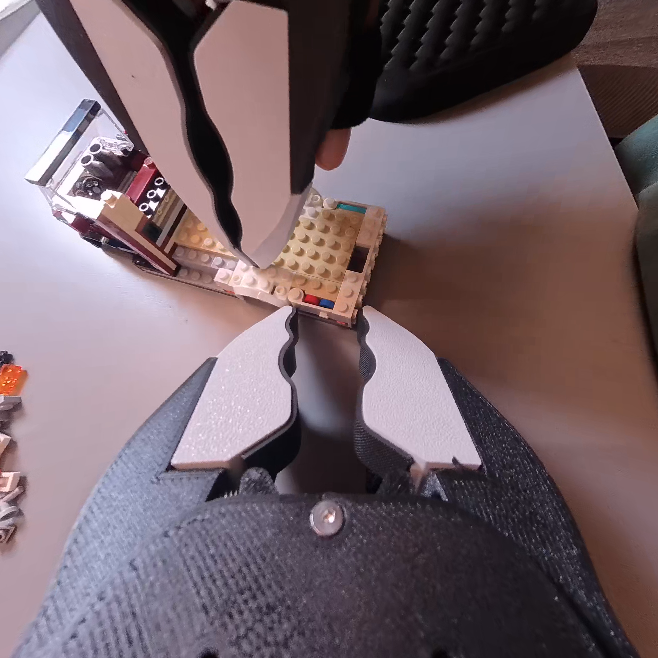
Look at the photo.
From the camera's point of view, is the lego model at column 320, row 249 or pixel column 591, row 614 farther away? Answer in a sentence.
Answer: Seen from the camera, of pixel column 591, row 614 and the lego model at column 320, row 249 the further one is the lego model at column 320, row 249.
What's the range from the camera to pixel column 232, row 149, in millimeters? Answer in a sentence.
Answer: Pixel column 232, row 149 sits 86 mm from the camera.
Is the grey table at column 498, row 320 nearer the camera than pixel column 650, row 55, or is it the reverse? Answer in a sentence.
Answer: Of the grey table at column 498, row 320 and pixel column 650, row 55, nearest the camera position is the grey table at column 498, row 320.
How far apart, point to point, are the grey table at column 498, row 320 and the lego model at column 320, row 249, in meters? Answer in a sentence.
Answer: The lego model at column 320, row 249 lies at a distance from the grey table at column 498, row 320 of about 0.100 m.
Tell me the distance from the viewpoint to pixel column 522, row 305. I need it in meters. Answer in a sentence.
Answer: Pixel column 522, row 305 appears at a camera distance of 0.145 m.
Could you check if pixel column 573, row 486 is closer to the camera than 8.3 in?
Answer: Yes
